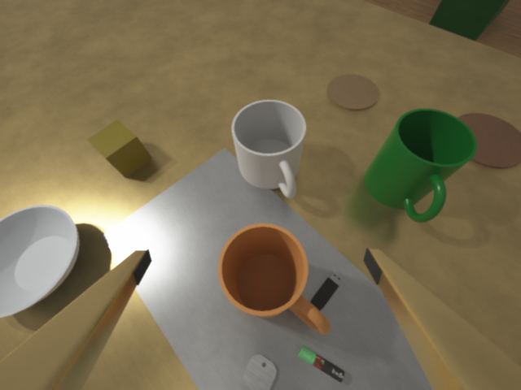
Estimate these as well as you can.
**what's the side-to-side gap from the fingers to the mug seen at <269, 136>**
1.7 cm right

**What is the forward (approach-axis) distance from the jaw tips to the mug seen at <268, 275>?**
around 10.8 cm

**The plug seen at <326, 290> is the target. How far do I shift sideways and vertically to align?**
7.4 cm right, 13.2 cm down

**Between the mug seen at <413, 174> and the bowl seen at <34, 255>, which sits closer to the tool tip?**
the mug

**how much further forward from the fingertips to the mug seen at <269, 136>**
around 26.9 cm

